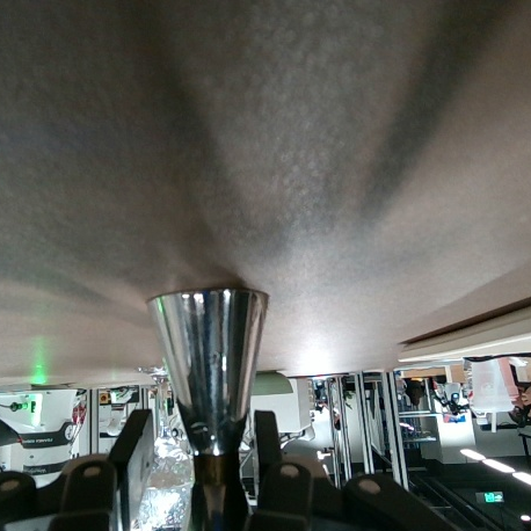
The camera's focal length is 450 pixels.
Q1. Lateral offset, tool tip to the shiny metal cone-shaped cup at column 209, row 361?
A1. About 0.4 centimetres to the right, I think.

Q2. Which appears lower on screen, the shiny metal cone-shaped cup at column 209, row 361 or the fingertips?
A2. In the image, the fingertips appear lower than the shiny metal cone-shaped cup at column 209, row 361.

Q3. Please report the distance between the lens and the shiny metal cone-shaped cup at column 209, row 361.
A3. About 13.4 centimetres.

